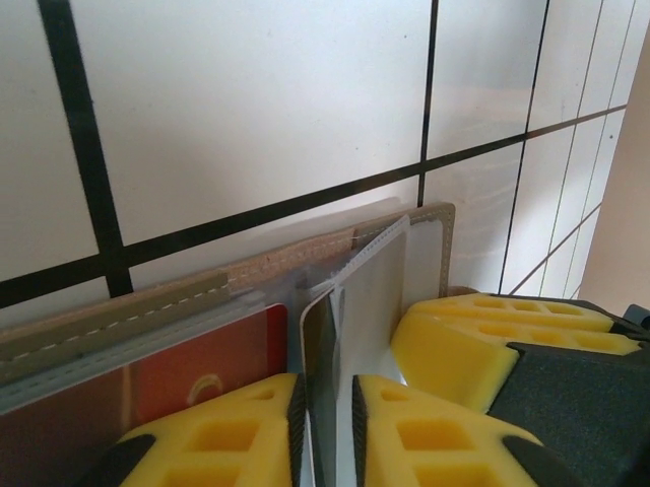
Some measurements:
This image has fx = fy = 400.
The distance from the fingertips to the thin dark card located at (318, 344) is 0.5 inches.
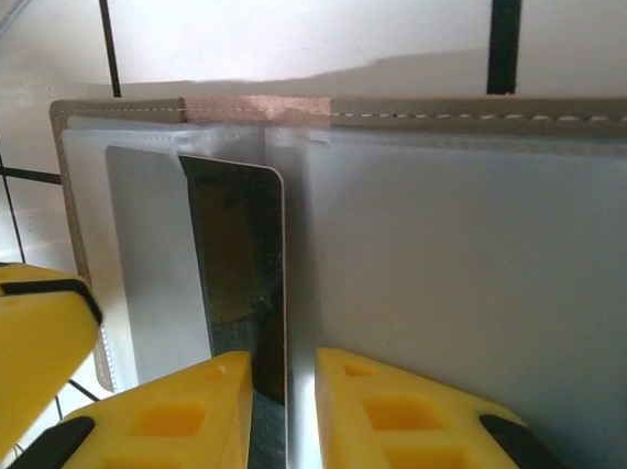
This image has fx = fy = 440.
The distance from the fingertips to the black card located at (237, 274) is 0.9 inches.
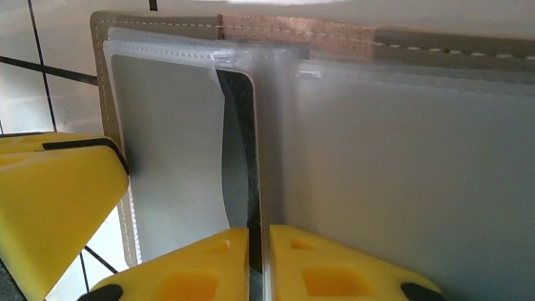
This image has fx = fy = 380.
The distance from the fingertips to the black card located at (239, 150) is 1.0 inches.
